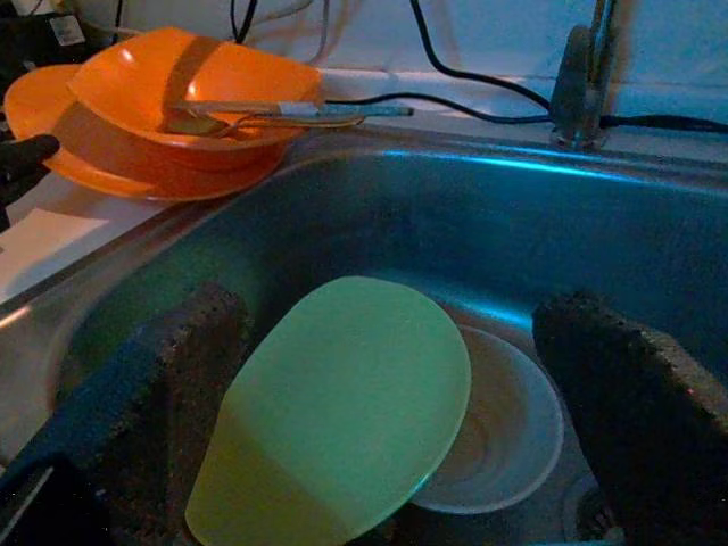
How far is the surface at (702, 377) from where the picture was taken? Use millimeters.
65 mm.
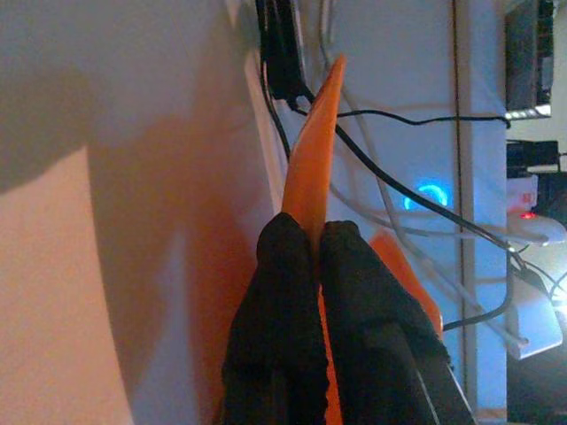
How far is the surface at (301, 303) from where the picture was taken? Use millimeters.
66 mm.
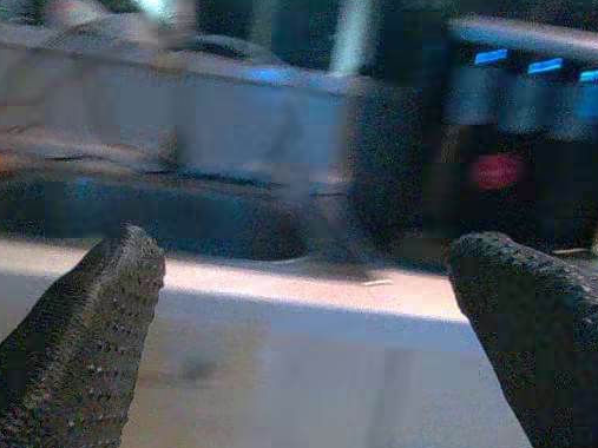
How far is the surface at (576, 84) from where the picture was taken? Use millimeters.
557 mm.
